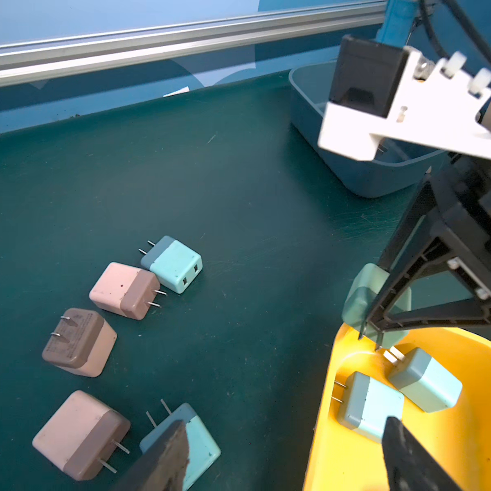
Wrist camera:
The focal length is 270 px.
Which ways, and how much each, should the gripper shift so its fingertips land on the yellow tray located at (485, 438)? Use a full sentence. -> The TCP reaches the yellow tray located at (485, 438) after a tool-frame translation of 16.7 cm right, 14.0 cm down and 8.0 cm forward.
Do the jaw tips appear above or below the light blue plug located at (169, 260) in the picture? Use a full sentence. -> The jaw tips appear below the light blue plug located at (169, 260) in the picture.
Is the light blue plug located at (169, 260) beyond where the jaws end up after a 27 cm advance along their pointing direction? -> No
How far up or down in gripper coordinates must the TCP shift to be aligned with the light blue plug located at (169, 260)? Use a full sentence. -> For the arm to point straight at the light blue plug located at (169, 260), its up/down shift in the end effector's frame is 3.1 cm down.
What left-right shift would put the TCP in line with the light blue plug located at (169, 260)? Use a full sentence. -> To be in line with the light blue plug located at (169, 260), the fingertips should slide 11.2 cm left.
